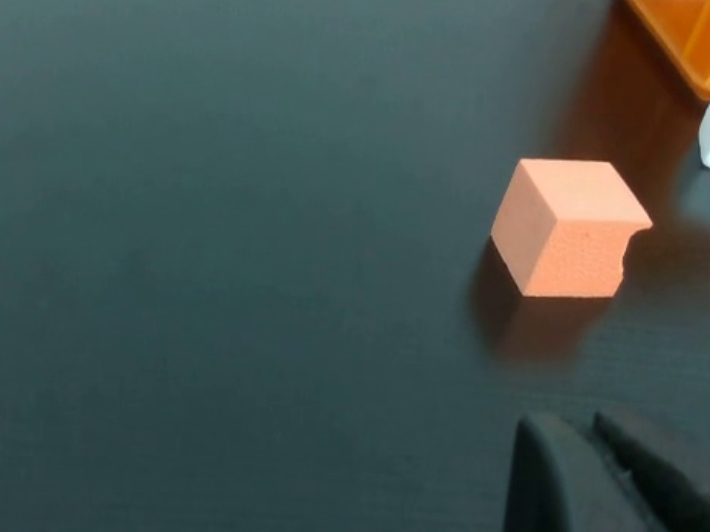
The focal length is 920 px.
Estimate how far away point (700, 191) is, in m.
0.412
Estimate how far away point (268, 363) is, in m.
0.298
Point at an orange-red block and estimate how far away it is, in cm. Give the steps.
Pixel: (568, 220)
Edge pixels: (493, 226), (641, 230)
Size in pixels = sqrt((641 - 493)**2 + (230 - 226)**2) = 148 px
Physical size ~ 5.3 cm
Depth = focal length * physical size / size in pixels = 920 * 5.3 / 148 = 32.9 cm
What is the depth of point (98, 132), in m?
0.386
